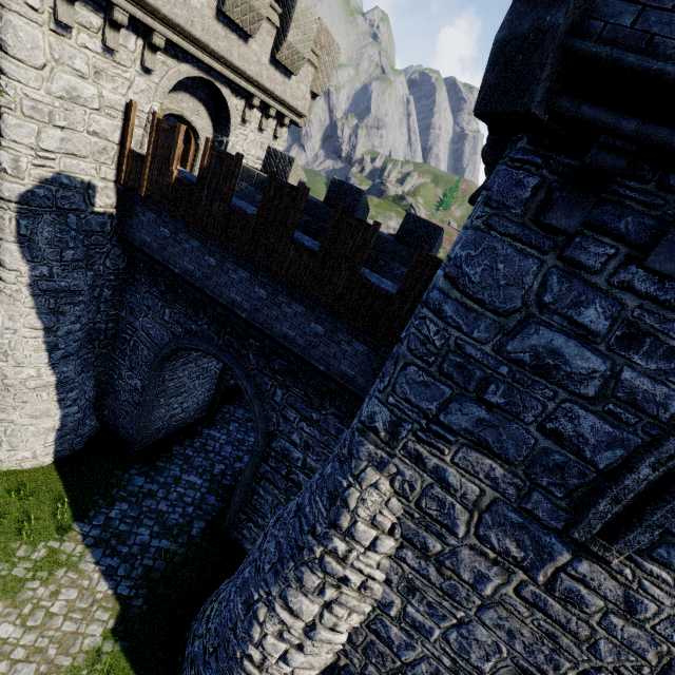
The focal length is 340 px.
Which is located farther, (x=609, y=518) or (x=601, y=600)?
(x=601, y=600)

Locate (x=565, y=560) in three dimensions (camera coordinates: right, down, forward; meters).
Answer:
(2.96, 2.89, 4.37)

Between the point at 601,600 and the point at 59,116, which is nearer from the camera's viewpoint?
the point at 601,600

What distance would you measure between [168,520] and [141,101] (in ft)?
44.4

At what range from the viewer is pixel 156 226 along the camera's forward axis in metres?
10.1

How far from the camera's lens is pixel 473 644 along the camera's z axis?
5234mm

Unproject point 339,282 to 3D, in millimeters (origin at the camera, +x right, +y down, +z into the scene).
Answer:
(36, -1259, 7676)

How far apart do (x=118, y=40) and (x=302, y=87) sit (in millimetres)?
7199

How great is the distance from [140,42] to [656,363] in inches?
503

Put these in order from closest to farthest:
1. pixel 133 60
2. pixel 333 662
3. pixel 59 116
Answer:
pixel 333 662 → pixel 59 116 → pixel 133 60

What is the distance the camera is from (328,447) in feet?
31.9

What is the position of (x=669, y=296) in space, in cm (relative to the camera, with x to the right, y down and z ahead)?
(333, -41, 339)

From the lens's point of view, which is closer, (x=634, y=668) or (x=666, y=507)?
(x=666, y=507)

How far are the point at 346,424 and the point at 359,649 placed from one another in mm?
4442

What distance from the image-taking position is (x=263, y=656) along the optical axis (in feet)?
21.6

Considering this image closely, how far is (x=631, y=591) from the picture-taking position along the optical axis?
4.12 metres

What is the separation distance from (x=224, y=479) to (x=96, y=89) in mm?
13865

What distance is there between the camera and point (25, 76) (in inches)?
292

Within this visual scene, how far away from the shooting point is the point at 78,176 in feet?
30.3

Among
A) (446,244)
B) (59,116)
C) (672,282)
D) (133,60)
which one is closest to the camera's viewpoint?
(672,282)

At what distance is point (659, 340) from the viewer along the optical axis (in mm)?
3496

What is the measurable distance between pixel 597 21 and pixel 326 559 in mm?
7469

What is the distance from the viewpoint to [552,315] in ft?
12.7
